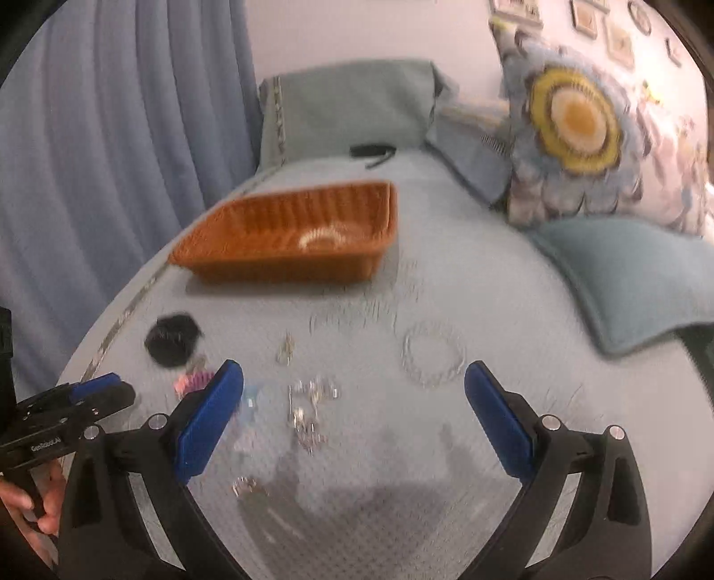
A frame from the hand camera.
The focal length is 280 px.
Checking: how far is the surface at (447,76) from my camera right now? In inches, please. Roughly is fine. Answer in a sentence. The distance between the lens and the surface at (447,76) is 37 inches.
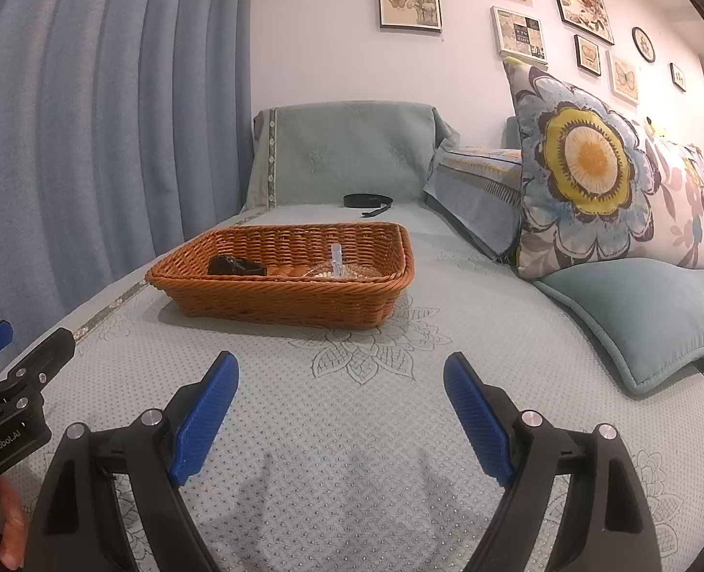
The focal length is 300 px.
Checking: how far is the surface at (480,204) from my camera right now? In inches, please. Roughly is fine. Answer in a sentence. The distance between the lens and the surface at (480,204) is 25 inches.
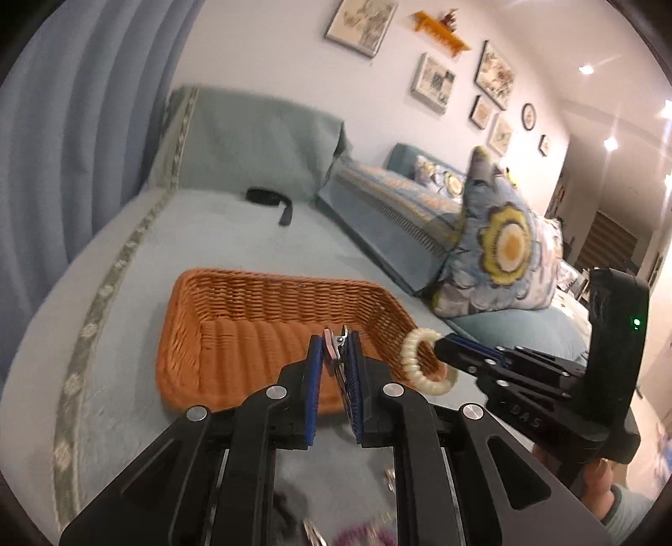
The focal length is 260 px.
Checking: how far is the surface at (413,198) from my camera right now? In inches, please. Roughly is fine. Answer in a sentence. The distance between the lens and the surface at (413,198) is 28 inches.
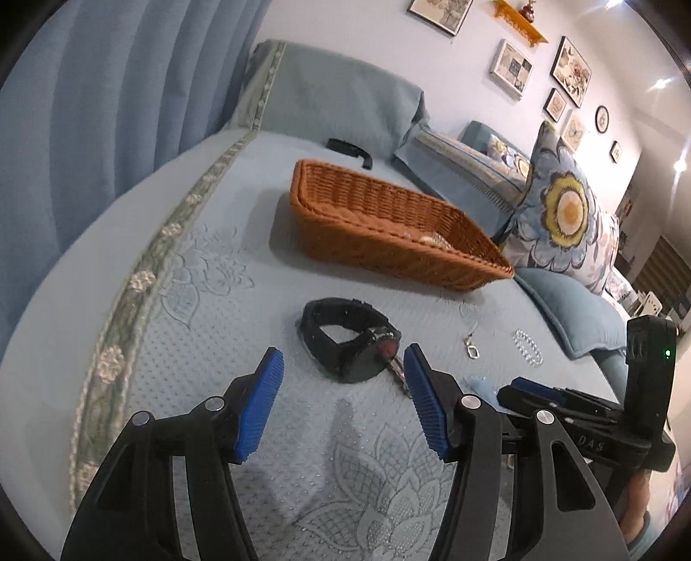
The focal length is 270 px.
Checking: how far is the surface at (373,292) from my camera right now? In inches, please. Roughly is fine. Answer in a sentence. The distance between the lens and the surface at (373,292) is 10 inches.
